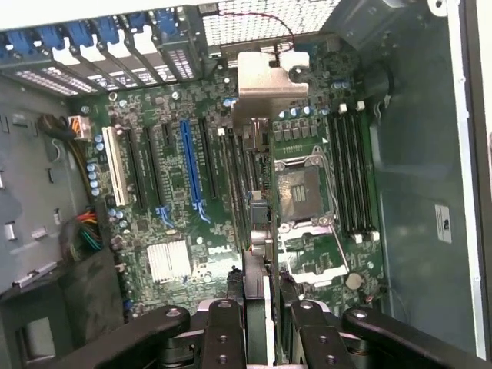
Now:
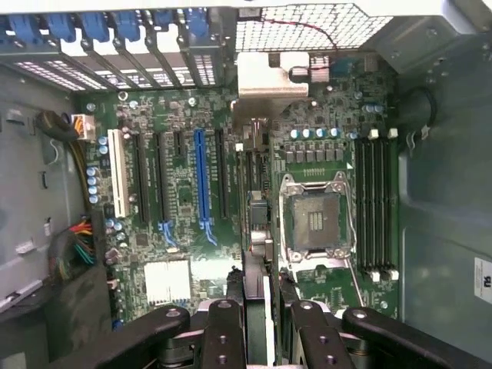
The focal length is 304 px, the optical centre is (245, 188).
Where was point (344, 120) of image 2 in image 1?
[315, 98]
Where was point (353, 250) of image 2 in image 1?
[336, 216]
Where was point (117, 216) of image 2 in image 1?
[118, 205]
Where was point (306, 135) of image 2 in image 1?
[282, 116]
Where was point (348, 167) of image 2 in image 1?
[324, 141]
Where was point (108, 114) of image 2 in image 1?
[101, 114]
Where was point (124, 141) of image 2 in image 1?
[118, 136]
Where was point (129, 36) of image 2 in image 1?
[110, 39]
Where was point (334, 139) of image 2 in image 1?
[308, 117]
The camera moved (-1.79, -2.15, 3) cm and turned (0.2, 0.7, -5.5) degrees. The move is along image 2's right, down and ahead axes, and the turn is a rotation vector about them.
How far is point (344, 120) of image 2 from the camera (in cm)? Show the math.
Match in image 1: (315, 98)
Lens distortion: small
Without the rotation = (315, 98) rotated by (-0.2, -0.7, 5.5) degrees = (319, 106)
Parallax in x = 319 − 344 = -25 px
Pixels from centre = 319 − 245 = 74 px
Depth = (focal length × move right − pixels from centre × move ahead) ÷ parallax = (304 × (-1.79) − 74 × 3) ÷ (-25) = (-544.16 − 222) ÷ (-25) = -766.16 ÷ (-25) = 30.6 cm
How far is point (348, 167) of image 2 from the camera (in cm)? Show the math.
Match in image 1: (324, 141)
Lens distortion: small
Without the rotation = (324, 141) rotated by (-0.2, -0.7, 5.5) degrees = (324, 150)
Parallax in x = 324 − 348 = -24 px
Pixels from centre = 324 − 245 = 79 px
Depth = (focal length × move right − pixels from centre × move ahead) ÷ parallax = (304 × (-1.79) − 79 × 3) ÷ (-24) = (-544.16 − 237) ÷ (-24) = -781.16 ÷ (-24) = 32.5 cm
